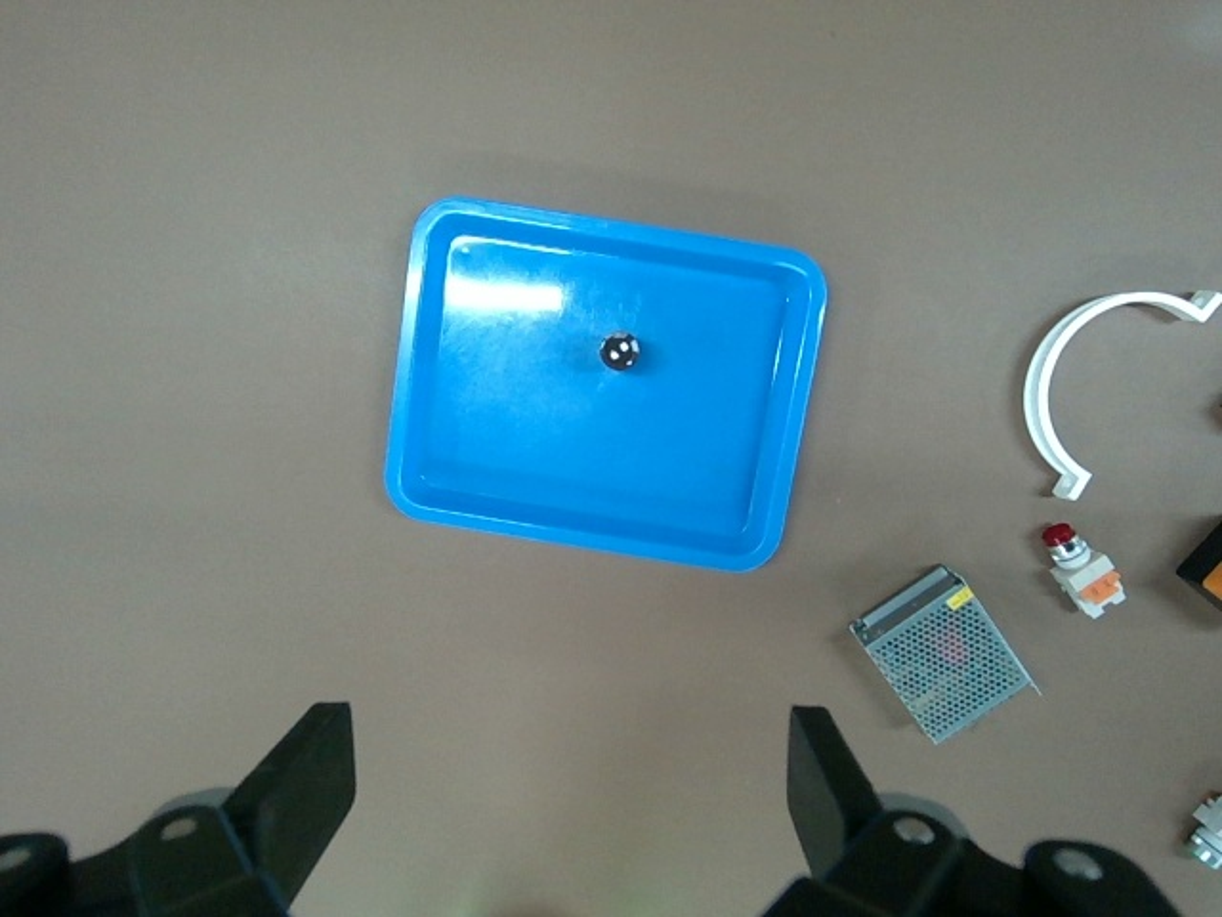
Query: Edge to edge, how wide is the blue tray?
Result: 33.8cm, roughly.
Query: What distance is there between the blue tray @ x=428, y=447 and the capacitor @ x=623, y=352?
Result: About 19.3cm apart.
